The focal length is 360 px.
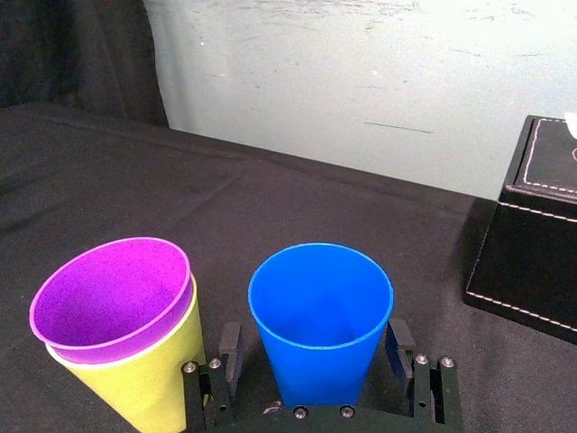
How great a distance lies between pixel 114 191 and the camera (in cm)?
40.6

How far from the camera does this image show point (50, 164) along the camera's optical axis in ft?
1.554

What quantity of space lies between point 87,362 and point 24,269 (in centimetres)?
23.2

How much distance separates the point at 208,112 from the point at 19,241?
613 millimetres

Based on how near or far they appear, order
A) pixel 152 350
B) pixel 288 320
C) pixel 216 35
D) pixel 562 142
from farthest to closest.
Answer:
pixel 216 35
pixel 562 142
pixel 288 320
pixel 152 350

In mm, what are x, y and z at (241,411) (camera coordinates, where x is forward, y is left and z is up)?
(197, 28, -106)

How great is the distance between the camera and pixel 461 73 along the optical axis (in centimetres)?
53.5

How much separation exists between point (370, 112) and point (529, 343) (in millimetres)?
506

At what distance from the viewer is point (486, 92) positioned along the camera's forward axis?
53.0cm

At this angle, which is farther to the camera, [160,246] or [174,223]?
[174,223]

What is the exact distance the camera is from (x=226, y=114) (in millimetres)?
843

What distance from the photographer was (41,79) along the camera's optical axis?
2.329 feet

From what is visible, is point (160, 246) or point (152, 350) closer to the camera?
point (152, 350)

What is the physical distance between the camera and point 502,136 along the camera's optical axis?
54.8 centimetres

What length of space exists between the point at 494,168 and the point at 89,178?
60.2 cm

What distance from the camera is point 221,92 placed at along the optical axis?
818 millimetres

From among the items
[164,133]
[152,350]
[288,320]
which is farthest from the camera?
[164,133]

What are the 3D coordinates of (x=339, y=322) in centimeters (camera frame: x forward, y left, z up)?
(20.3, -2.7, -5.7)

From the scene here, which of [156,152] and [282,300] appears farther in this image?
[156,152]

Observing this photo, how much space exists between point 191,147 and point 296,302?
1.187 feet

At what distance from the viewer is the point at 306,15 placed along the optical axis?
61.8 cm

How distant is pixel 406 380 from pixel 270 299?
0.072 meters

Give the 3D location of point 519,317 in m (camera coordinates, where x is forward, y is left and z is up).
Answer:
(0.233, -0.151, -0.063)
